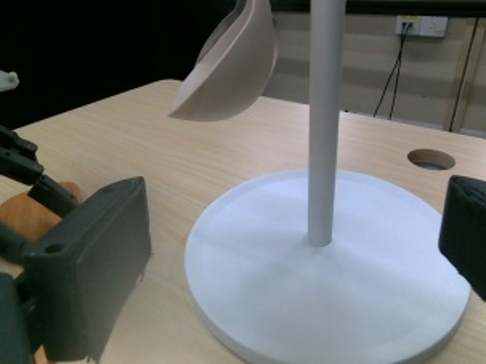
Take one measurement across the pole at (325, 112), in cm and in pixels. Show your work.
Actual size ≈ 1.8 cm
Endpoints: (310, 112), (339, 113)
Apparent size = √((339 − 310)² + (113 − 112)²) = 29 px
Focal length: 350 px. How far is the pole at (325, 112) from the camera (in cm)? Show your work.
Distance = focal length × actual size / apparent size = 350 × 1.8 / 29 = 21.7 cm
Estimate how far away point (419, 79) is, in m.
1.372
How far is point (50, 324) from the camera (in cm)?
6.5
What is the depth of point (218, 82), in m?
0.150
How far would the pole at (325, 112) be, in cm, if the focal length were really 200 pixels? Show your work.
Distance = focal length × actual size / apparent size = 200 × 1.8 / 29 = 12.4 cm
